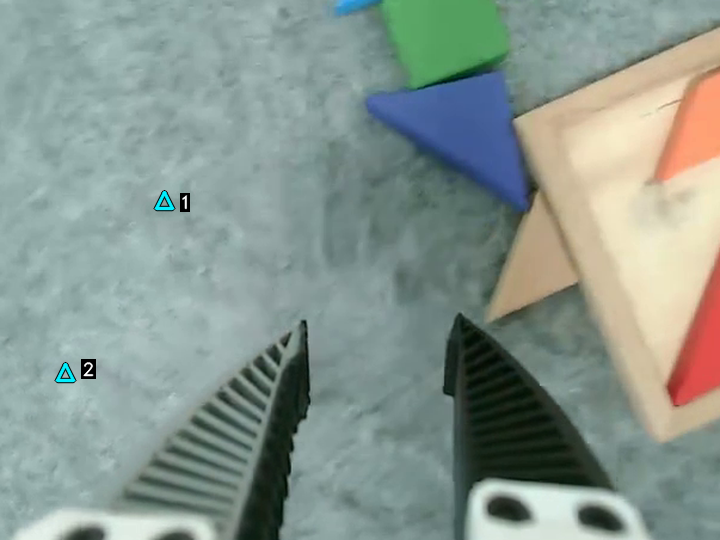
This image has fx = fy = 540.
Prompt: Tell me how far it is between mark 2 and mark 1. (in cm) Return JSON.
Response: {"estimate_cm": 7.3}

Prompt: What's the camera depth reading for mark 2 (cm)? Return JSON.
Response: {"estimate_cm": 20.1}

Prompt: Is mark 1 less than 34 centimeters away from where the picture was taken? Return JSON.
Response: {"estimate": true}

